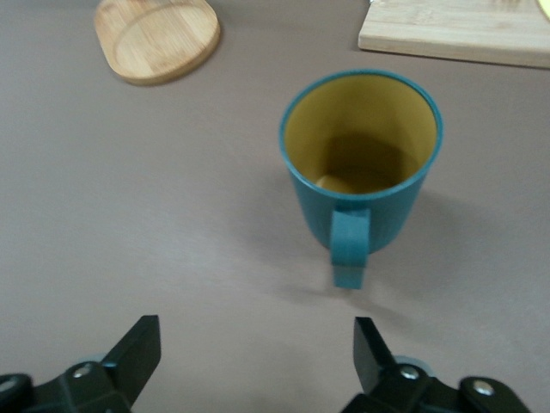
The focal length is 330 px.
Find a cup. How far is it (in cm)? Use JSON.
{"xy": [362, 131], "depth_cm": 22.6}
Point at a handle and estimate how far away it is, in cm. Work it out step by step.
Position in the image: (350, 230)
Opposite edges: (330, 247), (368, 249)
Size in the image = sqrt((368 - 330)**2 + (249 - 247)**2) = 38 px
True size ~ 1.8 cm
Distance from the camera = focal length * true size / size in the image = 330 * 1.8 / 38 = 15.6 cm
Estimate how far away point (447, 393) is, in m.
0.101
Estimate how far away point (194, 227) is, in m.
0.274
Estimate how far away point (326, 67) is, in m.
0.328
